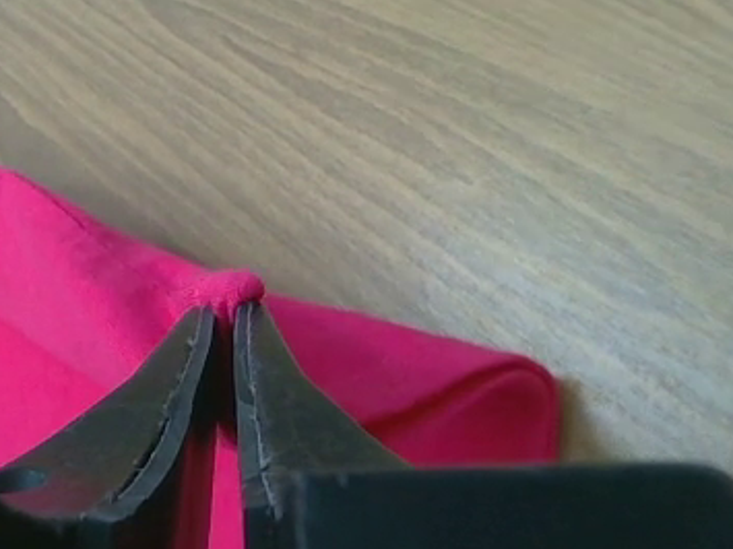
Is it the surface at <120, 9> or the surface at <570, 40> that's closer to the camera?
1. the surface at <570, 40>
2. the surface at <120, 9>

1.

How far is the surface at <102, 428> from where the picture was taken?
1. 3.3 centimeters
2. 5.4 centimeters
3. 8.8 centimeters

3.

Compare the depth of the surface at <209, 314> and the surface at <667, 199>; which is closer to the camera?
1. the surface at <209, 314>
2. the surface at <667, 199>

1.

